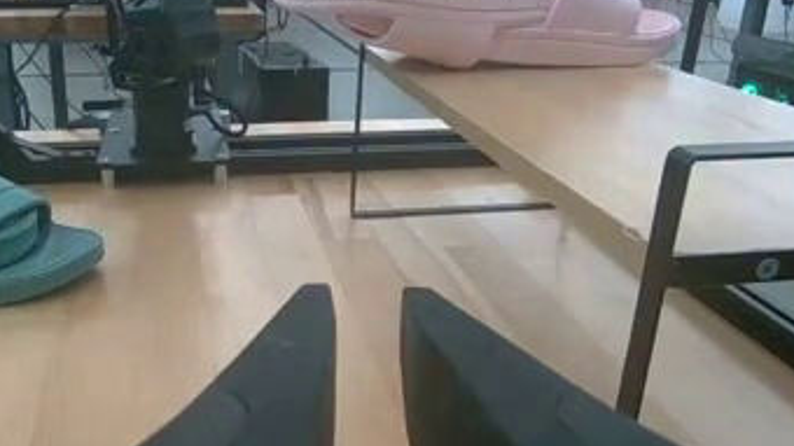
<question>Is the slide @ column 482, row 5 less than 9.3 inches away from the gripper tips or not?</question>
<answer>no</answer>
